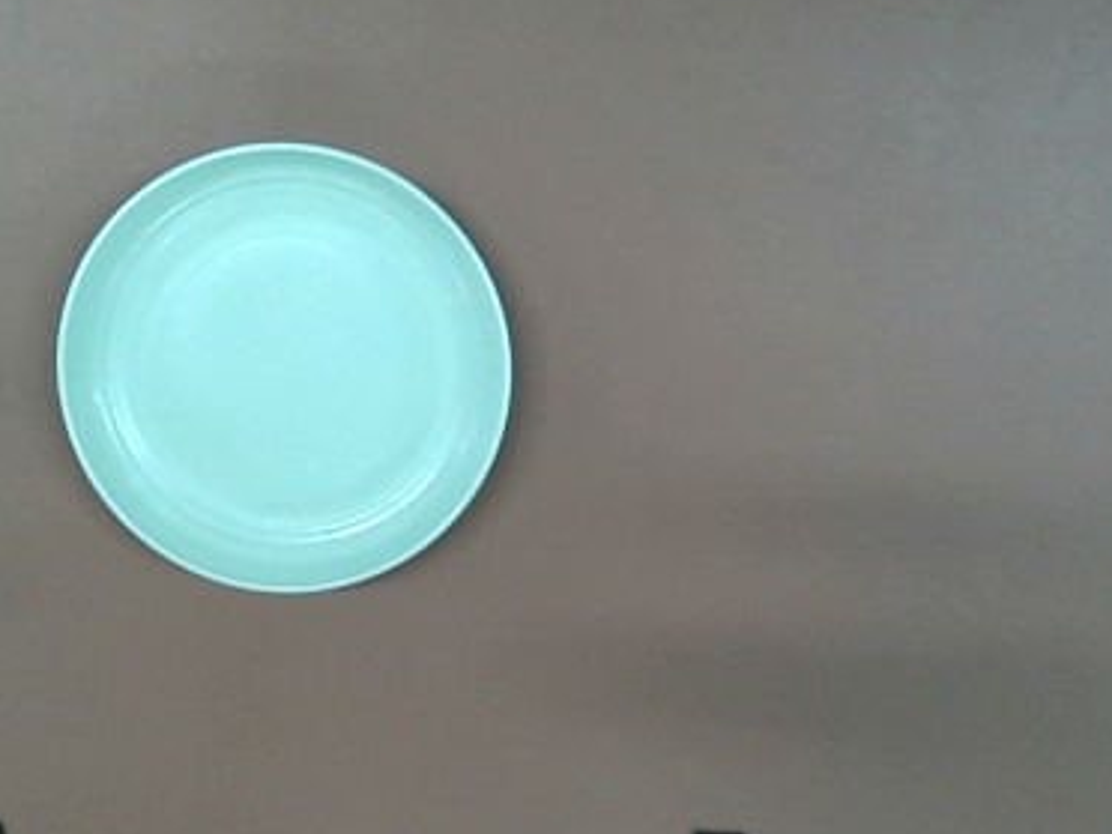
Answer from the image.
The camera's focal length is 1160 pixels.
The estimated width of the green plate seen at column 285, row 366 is twenty centimetres.
